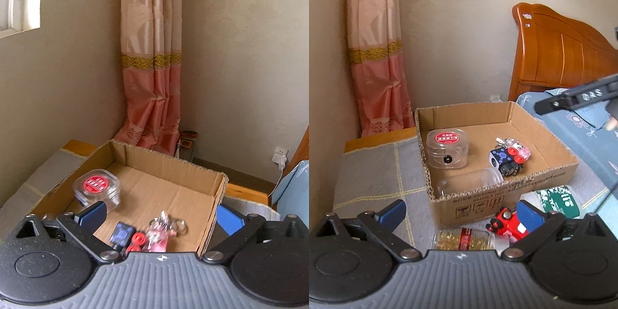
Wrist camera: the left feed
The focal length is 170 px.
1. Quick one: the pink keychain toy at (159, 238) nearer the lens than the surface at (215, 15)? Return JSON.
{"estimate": true}
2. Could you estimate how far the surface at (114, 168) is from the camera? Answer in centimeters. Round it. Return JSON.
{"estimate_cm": 39}
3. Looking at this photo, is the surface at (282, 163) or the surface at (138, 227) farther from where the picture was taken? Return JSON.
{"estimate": "surface at (282, 163)"}
